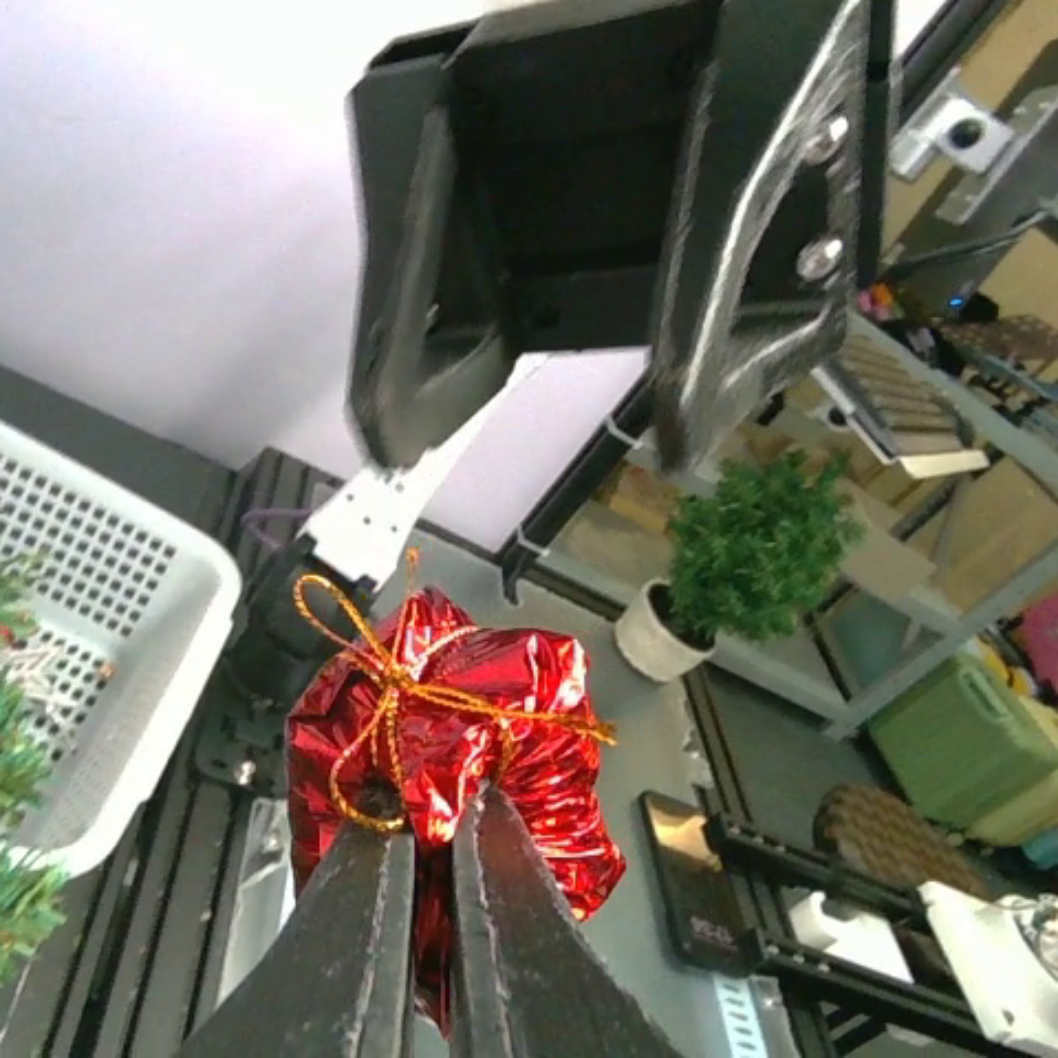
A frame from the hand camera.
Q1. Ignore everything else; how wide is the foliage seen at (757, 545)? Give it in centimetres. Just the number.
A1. 16.4

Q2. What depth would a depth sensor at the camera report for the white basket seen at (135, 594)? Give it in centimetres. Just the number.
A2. 59.4

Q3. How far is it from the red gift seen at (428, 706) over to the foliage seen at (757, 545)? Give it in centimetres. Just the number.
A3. 79.7

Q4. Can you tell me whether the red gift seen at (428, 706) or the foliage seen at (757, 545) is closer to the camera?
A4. red gift

